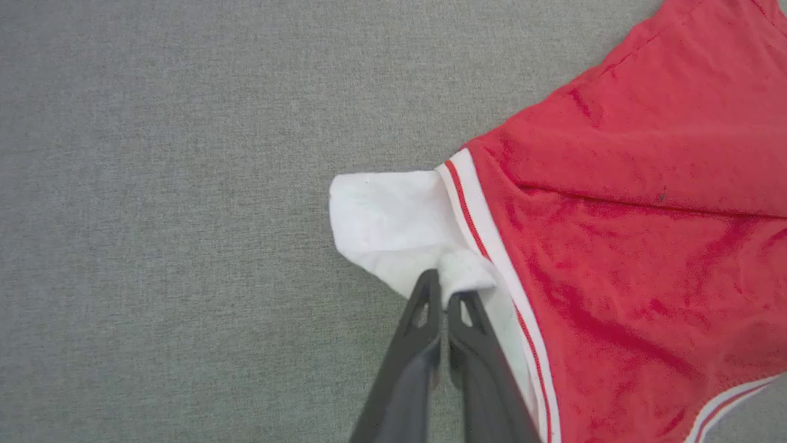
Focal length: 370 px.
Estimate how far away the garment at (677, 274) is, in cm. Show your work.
Real size ≈ 19.9 cm
Opposite edges: (573, 80), (745, 399)
Size in the image = √((745 − 573)² + (399 − 80)²) = 362 px
Distance = focal length × real size ÷ size in the image = 370 × 19.9 ÷ 362 = 20.3 cm
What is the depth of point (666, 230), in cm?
19.7
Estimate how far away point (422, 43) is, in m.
0.214
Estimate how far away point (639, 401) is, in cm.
17.3
